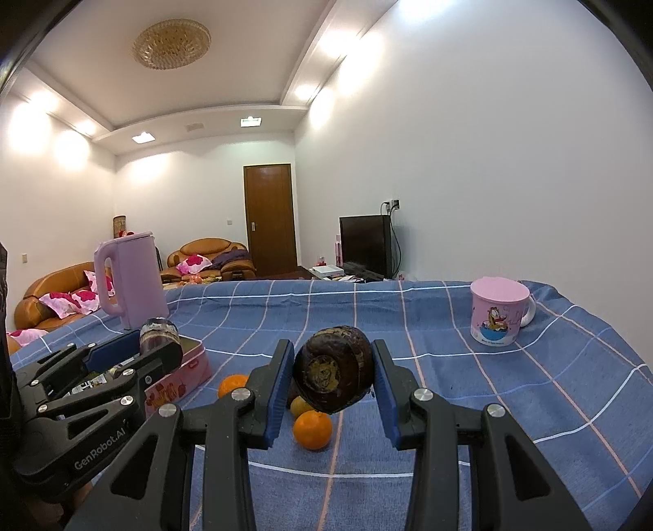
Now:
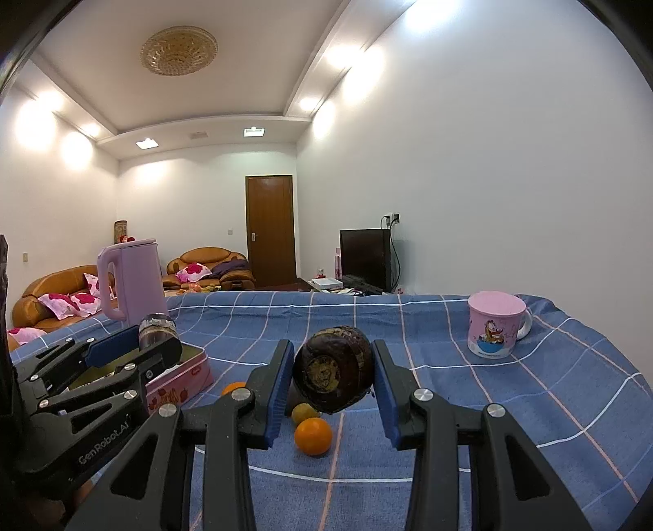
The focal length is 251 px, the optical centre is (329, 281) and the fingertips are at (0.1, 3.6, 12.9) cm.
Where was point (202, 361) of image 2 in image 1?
[200, 354]
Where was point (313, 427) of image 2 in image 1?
[312, 421]
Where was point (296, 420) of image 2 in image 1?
[295, 412]
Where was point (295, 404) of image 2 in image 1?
[294, 397]
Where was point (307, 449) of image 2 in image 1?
[306, 443]
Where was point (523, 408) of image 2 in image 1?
[528, 398]
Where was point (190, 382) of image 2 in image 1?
[188, 376]
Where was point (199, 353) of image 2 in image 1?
[197, 346]
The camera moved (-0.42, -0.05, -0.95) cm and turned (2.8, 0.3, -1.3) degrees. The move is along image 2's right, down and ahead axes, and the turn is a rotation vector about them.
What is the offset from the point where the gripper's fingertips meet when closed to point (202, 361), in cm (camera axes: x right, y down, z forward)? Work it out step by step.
Match in image 1: (200, 354)
Lens distortion: too large to triangulate
Depth ≈ 28.6 cm
Right of the camera ≈ -16.5 cm
Down from the camera ≈ 10.5 cm
From the fingertips = (right, down, depth) − fingertips = (-16.5, 10.5, 28.6) − (0.1, 3.6, 12.9) = (-16.6, 6.9, 15.7) cm
Would closing now pinch that exact spot? no
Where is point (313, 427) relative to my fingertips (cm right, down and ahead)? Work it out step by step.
Match in image 1: (312, 421)
Lens distortion: too large to triangulate
Depth ≈ 19.0 cm
Right of the camera ≈ -1.4 cm
Down from the camera ≈ 12.7 cm
From the fingertips = (right, down, depth) − fingertips = (-1.4, 12.7, 19.0) − (0.1, 3.6, 12.9) = (-1.5, 9.1, 6.1) cm
Would closing now pinch that exact spot? no
